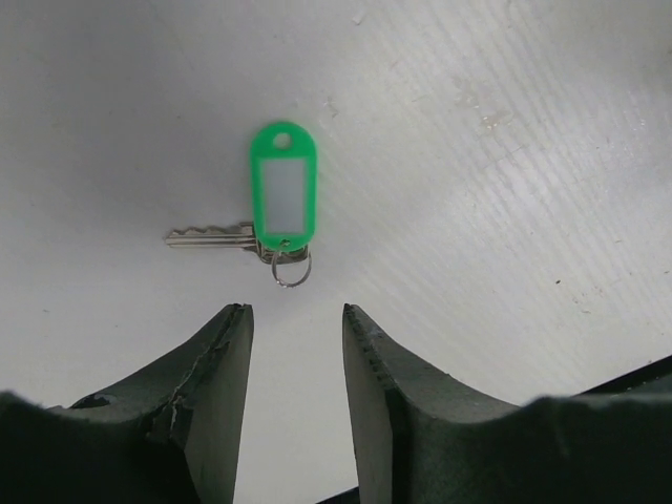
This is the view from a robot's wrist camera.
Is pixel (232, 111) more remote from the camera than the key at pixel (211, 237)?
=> no
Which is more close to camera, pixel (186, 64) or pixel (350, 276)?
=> pixel (186, 64)
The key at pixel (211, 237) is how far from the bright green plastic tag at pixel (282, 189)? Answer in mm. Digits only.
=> 34
